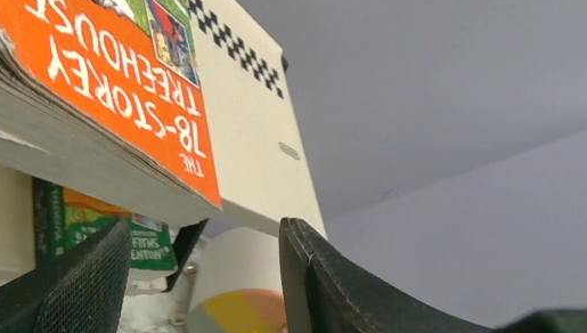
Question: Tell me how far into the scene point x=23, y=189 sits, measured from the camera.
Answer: about 419 millimetres

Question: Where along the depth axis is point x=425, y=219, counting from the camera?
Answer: about 1063 millimetres

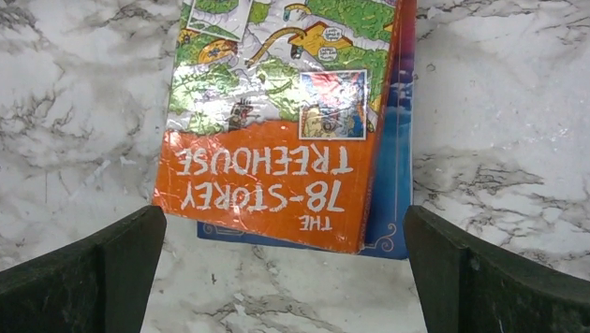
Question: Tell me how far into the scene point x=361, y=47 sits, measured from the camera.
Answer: about 220 millimetres

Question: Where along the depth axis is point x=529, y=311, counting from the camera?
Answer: about 70 millimetres

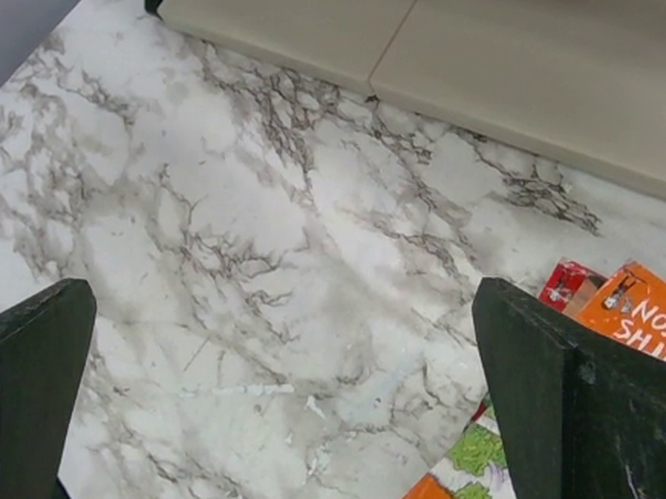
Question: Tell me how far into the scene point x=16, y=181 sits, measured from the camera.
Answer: about 612 millimetres

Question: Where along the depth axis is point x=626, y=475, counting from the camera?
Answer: about 83 millimetres

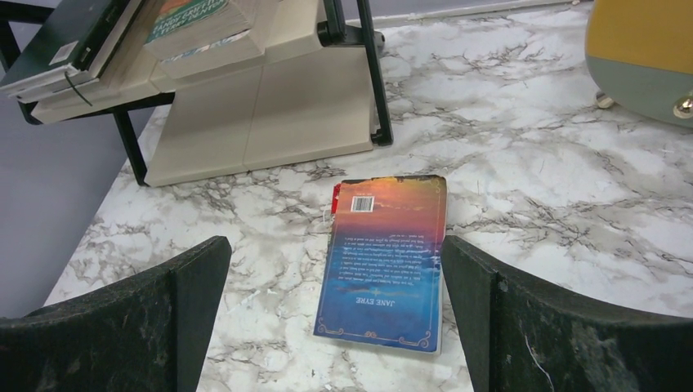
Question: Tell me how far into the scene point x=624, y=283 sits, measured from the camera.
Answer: about 371 millimetres

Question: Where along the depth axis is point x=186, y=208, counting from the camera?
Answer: about 651 millimetres

